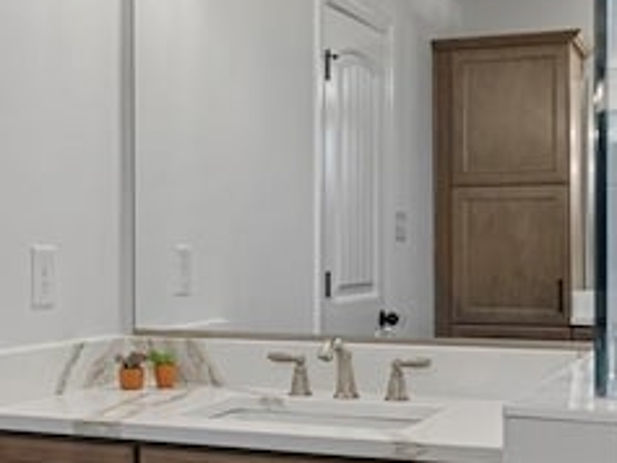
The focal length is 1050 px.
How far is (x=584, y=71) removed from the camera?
210 centimetres

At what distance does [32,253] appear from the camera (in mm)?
2112

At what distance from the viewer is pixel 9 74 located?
2.04m

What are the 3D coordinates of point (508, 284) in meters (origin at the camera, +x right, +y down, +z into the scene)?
(0.40, 0.11, 2.15)

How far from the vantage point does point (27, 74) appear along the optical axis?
6.88ft

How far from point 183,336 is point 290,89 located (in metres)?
0.61

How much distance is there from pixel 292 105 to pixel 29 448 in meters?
0.95

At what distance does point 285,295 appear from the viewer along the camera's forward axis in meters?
2.33

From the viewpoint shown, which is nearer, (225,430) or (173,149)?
(225,430)

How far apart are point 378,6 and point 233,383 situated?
89 centimetres

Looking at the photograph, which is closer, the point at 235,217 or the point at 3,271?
the point at 3,271

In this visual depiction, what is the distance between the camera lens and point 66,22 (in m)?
2.23

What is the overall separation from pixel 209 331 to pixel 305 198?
1.23 ft

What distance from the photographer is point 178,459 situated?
1.79 m

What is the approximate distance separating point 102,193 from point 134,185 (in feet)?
0.34

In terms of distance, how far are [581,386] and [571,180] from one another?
3.81 ft

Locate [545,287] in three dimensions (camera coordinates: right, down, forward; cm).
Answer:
(47, 11, 212)

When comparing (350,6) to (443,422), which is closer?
(443,422)

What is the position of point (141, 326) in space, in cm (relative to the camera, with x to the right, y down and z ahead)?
(-39, 22, 241)

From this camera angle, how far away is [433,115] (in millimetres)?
2216

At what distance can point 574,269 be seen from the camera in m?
2.09
